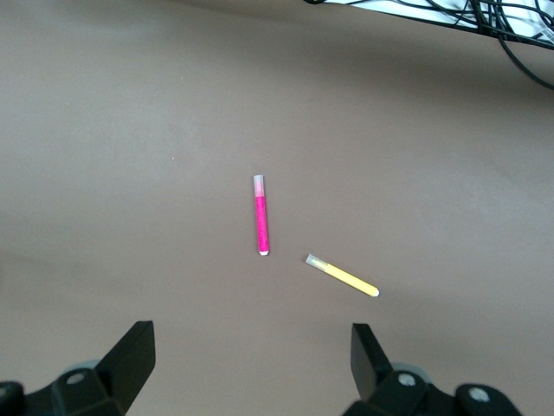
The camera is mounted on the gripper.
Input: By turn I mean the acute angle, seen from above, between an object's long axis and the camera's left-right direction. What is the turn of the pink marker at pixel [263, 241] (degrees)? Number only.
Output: 85
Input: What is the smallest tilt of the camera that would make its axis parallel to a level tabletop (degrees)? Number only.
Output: 88
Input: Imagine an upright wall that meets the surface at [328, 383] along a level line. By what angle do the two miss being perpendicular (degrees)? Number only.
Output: 0
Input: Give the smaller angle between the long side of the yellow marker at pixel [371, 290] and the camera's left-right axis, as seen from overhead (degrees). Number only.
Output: 27
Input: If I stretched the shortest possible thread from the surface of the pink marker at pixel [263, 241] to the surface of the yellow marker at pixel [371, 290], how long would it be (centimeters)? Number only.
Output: 6
